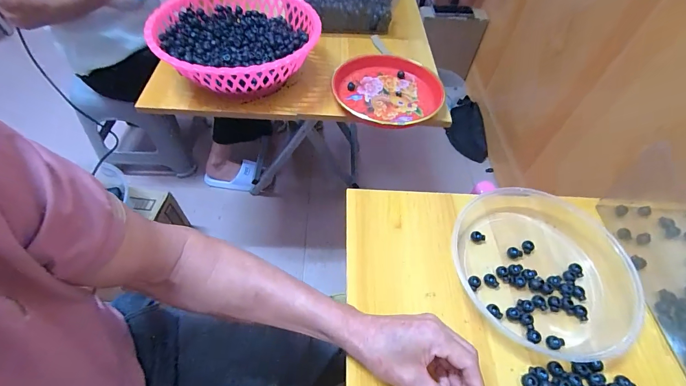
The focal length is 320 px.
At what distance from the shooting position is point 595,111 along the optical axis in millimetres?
913

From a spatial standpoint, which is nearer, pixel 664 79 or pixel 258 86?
pixel 258 86

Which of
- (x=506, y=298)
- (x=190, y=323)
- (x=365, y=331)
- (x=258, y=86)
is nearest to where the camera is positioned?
(x=365, y=331)

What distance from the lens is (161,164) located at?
42.68 inches

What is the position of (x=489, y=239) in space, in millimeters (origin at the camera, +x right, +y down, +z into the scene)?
(214, 68, 473)

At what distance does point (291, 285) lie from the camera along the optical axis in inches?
14.33

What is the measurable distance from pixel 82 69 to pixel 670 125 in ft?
4.924

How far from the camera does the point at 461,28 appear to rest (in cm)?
138.6

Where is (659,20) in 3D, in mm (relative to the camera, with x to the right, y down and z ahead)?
(701, -382, 720)

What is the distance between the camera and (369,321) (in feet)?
1.141

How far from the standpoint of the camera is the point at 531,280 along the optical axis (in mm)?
427

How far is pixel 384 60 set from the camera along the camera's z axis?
2.295ft

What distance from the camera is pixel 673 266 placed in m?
0.464

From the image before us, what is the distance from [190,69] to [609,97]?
1029 mm

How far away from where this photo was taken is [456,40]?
4.710 feet

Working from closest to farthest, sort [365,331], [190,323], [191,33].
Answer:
1. [365,331]
2. [190,323]
3. [191,33]

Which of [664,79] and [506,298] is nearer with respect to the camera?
[506,298]

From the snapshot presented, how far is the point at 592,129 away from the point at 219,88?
101.3 cm

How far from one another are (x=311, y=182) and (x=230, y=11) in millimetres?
583

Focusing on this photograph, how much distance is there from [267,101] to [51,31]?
564 mm

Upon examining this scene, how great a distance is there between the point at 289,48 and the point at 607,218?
0.629 meters

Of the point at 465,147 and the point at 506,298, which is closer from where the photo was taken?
the point at 506,298

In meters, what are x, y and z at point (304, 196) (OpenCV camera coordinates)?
(-0.135, 0.011, 1.129)
